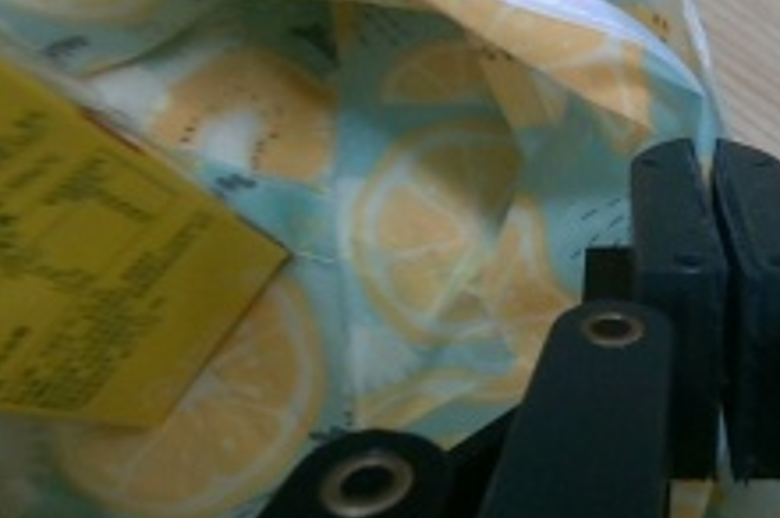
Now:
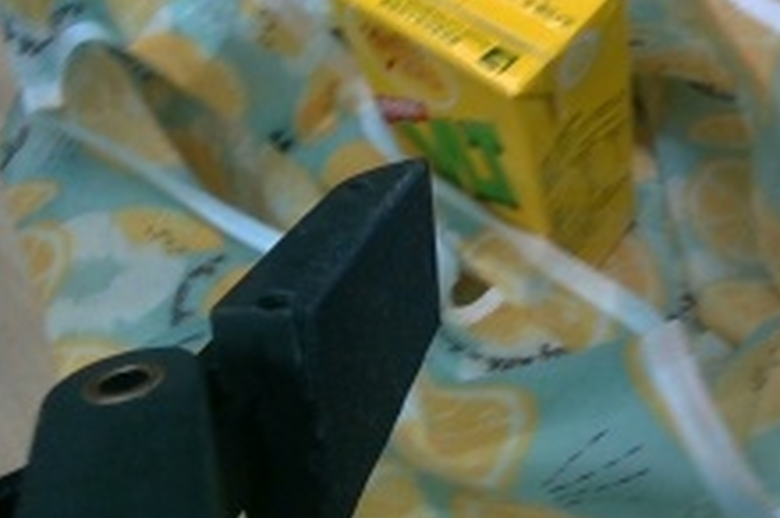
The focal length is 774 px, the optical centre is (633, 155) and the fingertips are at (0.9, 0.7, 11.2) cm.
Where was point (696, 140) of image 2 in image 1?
[393, 99]
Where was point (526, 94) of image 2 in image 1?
out of view
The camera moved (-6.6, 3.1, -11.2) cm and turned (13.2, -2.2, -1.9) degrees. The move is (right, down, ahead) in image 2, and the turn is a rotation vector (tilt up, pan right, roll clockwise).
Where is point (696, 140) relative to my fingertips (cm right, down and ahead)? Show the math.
In image 1: (393, 99)
Lens distortion: small
With the camera's turn undone = (393, 99) rotated by (-13.2, 2.2, 1.9) degrees = (422, 271)
Shift in x = 422 − 696 = -274 px
Pixels from centre = 422 − 633 = -211 px
Depth = (focal length × move right − pixels from centre × move ahead) ÷ shift = (774 × (-6.6) − (-211) × (-11.2)) ÷ (-274) = (-5108.4 − 2363.2) ÷ (-274) = -7471.6 ÷ (-274) = 27.3 cm
Right of the camera = (x − centre x) × depth ÷ focal length = (696 − 633) × 27.3 ÷ 774 = 2.2 cm
Down from the camera = (y − centre y) × depth ÷ focal length = (140 − 155) × 27.3 ÷ 774 = -0.5 cm
From the fingertips = (right, down, depth) − fingertips = (2.2, -0.5, 27.3) − (0.9, 0.7, 11.2) = (1.3, -1.2, 16.1) cm
If I closed now, would that point be between the fingertips? no
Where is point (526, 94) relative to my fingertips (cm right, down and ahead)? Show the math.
In image 1: out of view, so can't triangulate
Estimated depth ≈ 16.8 cm
Right of the camera = (x − centre x) × depth ÷ focal length = (526 − 633) × 16.8 ÷ 774 = -2.3 cm
Down from the camera = (y − centre y) × depth ÷ focal length = (94 − 155) × 16.8 ÷ 774 = -1.3 cm
From the fingertips = (right, down, depth) − fingertips = (-2.3, -1.3, 16.8) − (0.9, 0.7, 11.2) = (-3.2, -2.0, 5.6) cm
If I closed now, would that point be between the fingertips? no
